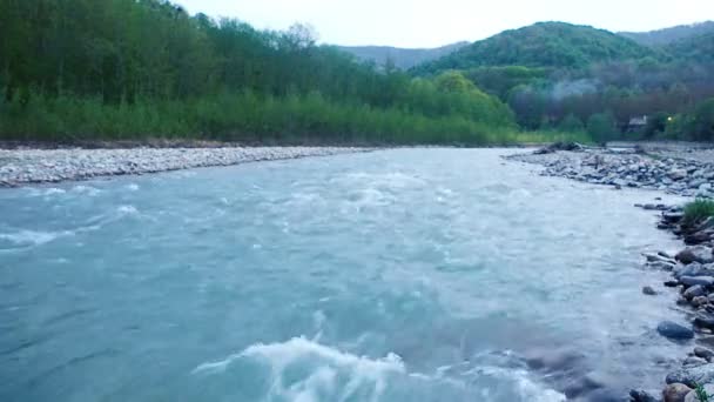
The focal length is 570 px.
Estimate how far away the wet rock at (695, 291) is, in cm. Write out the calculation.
Opposite edges: (682, 295), (705, 287)
Actual span ≈ 26.1 cm
Apparent span = √((705 - 682)² + (295 - 287)²) = 24 px
Distance from the camera = focal length · actual span / apparent span = 570 · 26.1 / 24 = 619.9 cm
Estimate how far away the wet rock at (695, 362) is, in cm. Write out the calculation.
Opposite edges: (682, 362), (708, 362)
Actual span ≈ 20.7 cm
Apparent span = 708 - 682 = 26 px
Distance from the camera = focal length · actual span / apparent span = 570 · 20.7 / 26 = 453.8 cm
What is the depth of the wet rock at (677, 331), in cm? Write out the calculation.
Opposite edges: (656, 326), (694, 336)
Actual span ≈ 35.5 cm
Apparent span = √((694 - 656)² + (336 - 326)²) = 39 px
Distance from the camera = focal length · actual span / apparent span = 570 · 35.5 / 39 = 518.8 cm
